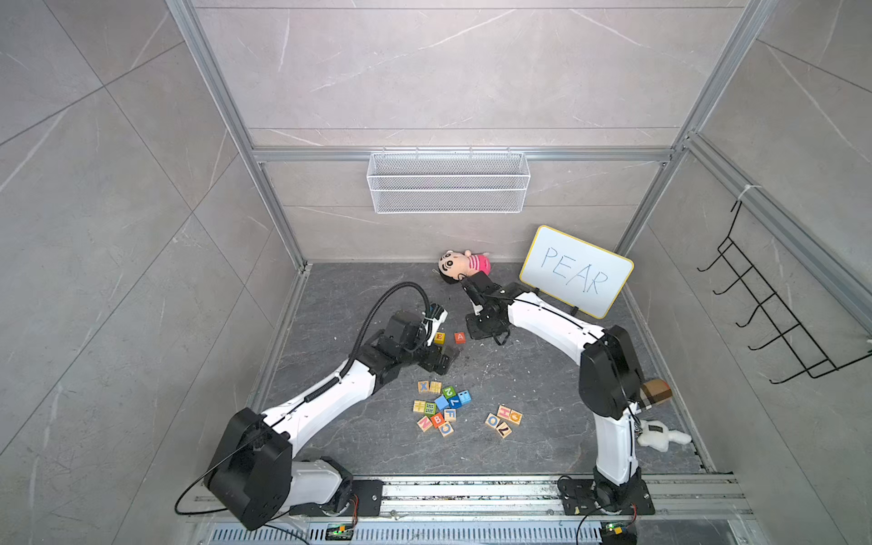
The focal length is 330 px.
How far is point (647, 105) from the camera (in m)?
0.855
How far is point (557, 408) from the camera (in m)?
0.892
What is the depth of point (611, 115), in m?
0.874
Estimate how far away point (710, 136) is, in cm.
85.4
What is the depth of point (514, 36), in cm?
73.2
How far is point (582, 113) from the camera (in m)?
0.869
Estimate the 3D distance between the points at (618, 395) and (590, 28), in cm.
77.2
